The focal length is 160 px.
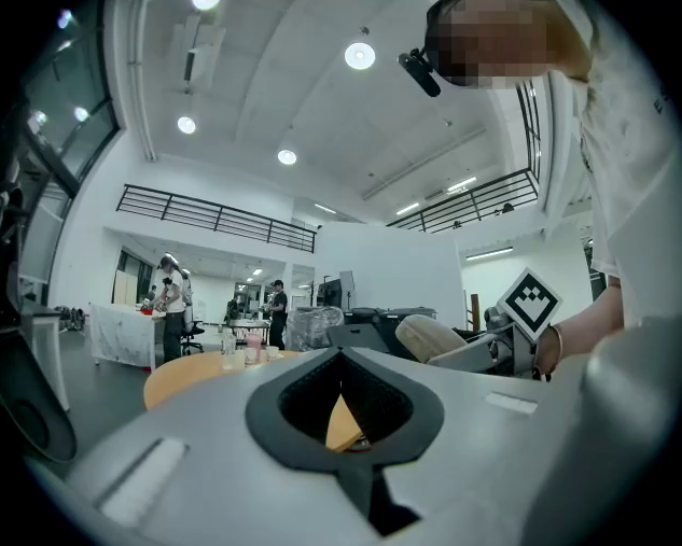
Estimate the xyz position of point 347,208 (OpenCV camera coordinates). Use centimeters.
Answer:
(27.5, -275.1, 661.4)

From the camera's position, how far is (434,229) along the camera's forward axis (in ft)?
17.98

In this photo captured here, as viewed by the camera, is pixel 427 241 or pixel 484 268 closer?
pixel 427 241

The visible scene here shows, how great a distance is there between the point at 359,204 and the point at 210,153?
5.99 metres

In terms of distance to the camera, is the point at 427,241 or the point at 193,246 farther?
the point at 193,246

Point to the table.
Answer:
[200,374]

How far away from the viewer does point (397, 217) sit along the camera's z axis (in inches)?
300.99

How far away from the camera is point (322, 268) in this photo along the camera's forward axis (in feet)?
15.07

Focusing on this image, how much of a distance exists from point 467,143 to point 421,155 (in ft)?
5.34

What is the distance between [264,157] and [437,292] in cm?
609.1

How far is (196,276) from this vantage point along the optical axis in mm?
5905

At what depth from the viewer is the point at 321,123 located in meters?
3.68

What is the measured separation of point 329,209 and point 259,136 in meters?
3.58

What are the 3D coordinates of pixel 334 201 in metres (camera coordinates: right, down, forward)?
(-0.259, -2.859, 6.196)

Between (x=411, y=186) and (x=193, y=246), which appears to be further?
(x=411, y=186)

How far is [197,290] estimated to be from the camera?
5.89m

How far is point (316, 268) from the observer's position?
486.5 cm

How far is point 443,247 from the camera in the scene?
2120mm
